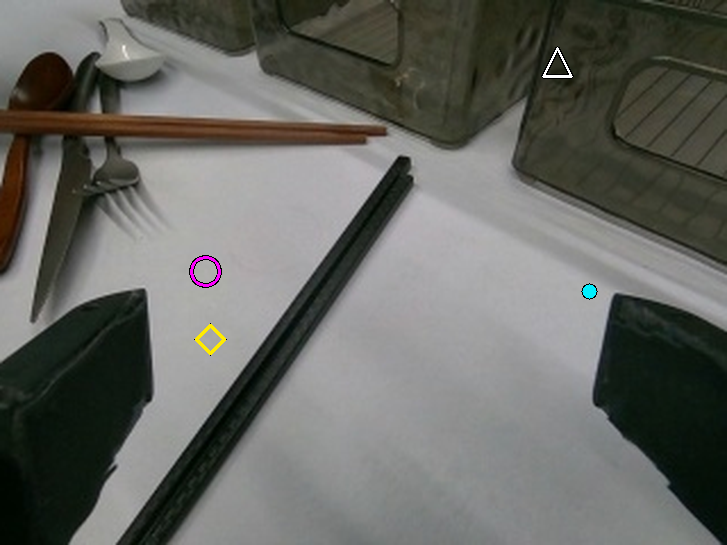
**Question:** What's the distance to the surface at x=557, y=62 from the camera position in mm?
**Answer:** 180

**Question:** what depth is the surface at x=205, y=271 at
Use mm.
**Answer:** 193

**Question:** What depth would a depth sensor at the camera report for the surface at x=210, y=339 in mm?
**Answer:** 171

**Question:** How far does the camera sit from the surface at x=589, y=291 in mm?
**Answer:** 179

